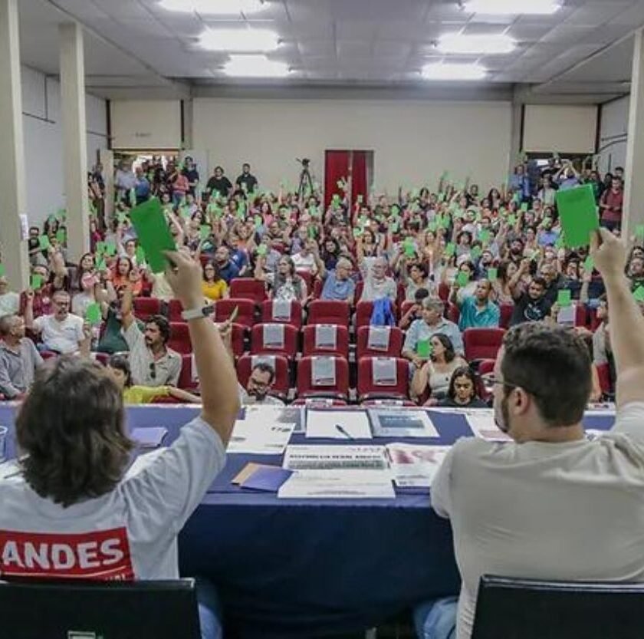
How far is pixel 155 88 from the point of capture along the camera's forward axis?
15703 millimetres

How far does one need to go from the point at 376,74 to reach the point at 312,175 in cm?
373

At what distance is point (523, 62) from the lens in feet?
40.0

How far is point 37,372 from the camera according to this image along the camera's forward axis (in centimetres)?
143

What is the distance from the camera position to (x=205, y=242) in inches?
368

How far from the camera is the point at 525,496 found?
4.85 ft

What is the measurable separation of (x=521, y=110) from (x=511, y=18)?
8.30 m

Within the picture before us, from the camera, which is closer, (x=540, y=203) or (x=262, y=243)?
(x=262, y=243)

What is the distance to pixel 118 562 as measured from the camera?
4.64 feet

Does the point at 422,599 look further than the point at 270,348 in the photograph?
No

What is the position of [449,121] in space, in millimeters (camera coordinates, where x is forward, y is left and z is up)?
(17156, -2871, 4449)

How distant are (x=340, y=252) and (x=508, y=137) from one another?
28.5 feet

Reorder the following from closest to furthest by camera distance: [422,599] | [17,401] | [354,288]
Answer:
[422,599], [17,401], [354,288]

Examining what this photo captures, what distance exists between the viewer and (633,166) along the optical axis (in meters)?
9.61

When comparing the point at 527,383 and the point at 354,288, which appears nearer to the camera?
the point at 527,383

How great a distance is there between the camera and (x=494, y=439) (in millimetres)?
2396

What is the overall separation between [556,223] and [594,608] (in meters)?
11.1

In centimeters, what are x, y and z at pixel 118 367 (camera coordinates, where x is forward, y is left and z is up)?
(439, 117, -28)

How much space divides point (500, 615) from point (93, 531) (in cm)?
74

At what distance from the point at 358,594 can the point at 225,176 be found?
15765mm

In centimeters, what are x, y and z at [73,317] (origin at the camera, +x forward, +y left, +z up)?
(680, 222, 1)

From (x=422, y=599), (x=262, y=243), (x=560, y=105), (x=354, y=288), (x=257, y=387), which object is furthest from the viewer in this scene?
(x=560, y=105)

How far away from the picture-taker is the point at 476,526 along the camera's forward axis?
1525mm
